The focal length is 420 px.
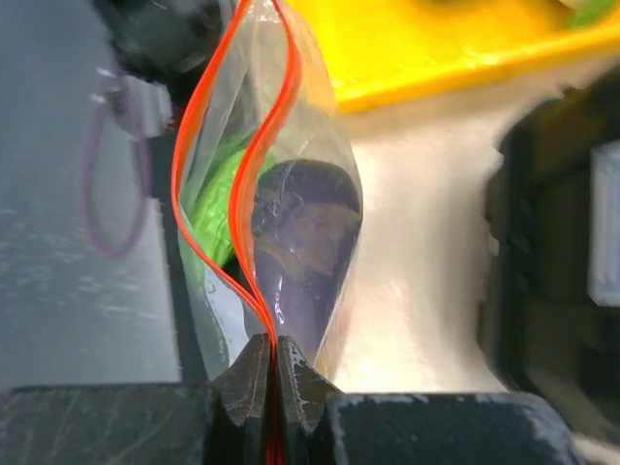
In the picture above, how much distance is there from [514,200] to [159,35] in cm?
28.4

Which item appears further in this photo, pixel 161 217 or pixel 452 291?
pixel 161 217

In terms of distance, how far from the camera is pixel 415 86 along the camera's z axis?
0.378 meters

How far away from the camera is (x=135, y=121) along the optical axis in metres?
0.443

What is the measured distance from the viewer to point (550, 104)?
0.284 metres

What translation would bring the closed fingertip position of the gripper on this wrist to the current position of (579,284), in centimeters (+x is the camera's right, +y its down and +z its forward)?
(14.5, -1.2, 7.0)

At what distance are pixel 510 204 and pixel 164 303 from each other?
0.318 metres

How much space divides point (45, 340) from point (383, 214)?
0.371 meters

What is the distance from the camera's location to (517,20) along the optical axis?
42.2cm

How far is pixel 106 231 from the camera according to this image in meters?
0.428

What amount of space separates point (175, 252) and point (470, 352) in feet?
0.969

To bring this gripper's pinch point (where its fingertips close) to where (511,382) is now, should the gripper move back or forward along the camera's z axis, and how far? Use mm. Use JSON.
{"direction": "forward", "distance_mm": 127}

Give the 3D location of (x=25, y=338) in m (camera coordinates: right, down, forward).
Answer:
(-0.301, 0.112, 0.420)

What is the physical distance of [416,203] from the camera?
41.1 cm

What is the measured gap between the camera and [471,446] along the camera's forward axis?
0.032 metres

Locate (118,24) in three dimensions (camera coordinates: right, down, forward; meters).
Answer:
(-0.147, -0.159, 0.312)

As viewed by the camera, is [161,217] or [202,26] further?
[161,217]

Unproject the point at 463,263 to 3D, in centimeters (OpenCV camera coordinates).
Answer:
(14.1, 2.9, 39.9)

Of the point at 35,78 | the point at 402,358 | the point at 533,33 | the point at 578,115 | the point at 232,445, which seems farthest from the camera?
the point at 35,78

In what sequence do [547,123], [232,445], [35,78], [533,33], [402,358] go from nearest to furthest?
[232,445]
[547,123]
[402,358]
[533,33]
[35,78]

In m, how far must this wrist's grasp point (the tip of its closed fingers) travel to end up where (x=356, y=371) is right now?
0.271

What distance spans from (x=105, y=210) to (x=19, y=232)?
104 millimetres

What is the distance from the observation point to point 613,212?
19.8cm

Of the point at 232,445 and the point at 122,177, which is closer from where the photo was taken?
the point at 232,445

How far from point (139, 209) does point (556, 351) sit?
0.377m

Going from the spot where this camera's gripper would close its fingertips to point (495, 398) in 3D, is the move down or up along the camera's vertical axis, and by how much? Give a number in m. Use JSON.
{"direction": "up", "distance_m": 0.024}

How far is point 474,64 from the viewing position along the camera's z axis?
358 millimetres
